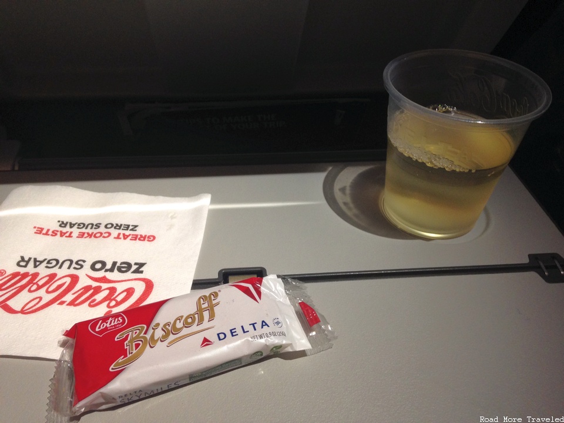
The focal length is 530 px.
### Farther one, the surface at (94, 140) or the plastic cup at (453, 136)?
surface at (94, 140)

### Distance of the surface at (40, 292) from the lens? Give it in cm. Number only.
22.9

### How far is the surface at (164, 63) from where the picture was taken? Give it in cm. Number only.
28.6

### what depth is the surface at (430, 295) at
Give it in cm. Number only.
23.7

